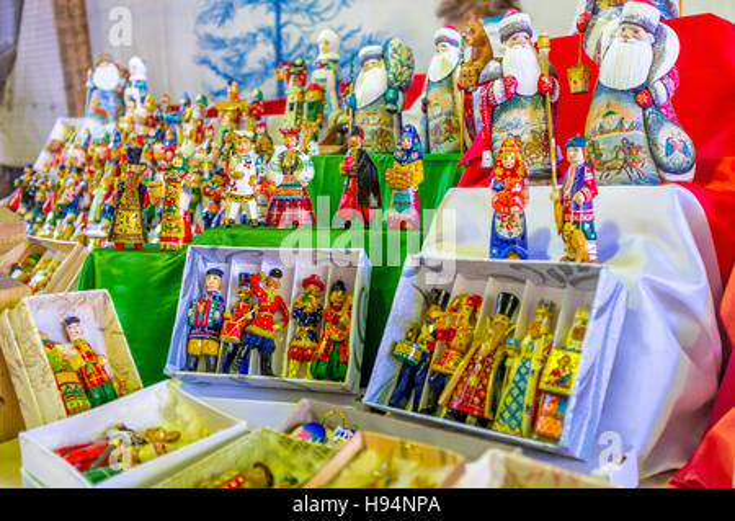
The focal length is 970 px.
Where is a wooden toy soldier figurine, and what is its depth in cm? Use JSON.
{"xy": [482, 368], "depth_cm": 82.9}
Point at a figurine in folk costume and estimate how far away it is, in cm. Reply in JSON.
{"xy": [525, 374], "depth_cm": 79.2}
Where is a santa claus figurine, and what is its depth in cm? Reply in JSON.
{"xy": [515, 105], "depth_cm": 97.5}
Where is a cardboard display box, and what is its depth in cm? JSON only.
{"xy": [530, 294], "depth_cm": 85.4}
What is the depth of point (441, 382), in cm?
85.1
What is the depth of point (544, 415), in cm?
76.7
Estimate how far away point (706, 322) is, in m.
0.830
